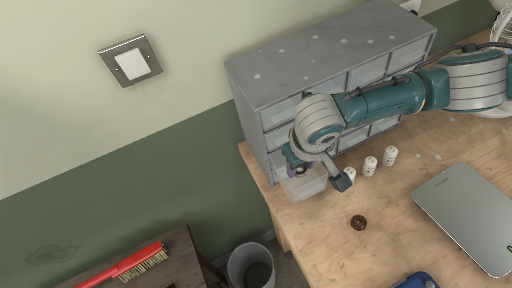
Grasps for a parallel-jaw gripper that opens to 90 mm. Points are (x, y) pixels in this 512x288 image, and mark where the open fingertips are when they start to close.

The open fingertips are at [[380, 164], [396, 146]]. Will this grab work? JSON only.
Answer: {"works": true}

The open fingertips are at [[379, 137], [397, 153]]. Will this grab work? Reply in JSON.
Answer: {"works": false, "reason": "slips"}

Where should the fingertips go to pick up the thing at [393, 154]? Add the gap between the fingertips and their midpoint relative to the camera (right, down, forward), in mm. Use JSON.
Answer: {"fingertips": [[379, 152], [399, 160]], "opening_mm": 48, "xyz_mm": [333, 31, 725]}

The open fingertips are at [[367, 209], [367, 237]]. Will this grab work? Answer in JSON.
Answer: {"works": false, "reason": "slips"}

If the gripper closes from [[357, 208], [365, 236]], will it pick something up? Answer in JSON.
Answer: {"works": true}

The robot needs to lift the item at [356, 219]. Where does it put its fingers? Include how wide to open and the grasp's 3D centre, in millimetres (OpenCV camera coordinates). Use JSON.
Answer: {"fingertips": [[346, 217], [371, 228]], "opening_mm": 59, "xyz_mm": [236, 181, 668]}

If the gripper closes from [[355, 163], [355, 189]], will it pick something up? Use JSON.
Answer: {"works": false, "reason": "misses"}

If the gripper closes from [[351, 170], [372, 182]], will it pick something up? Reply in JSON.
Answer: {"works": false, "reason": "misses"}

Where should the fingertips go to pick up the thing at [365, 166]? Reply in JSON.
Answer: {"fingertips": [[359, 163], [379, 169]]}

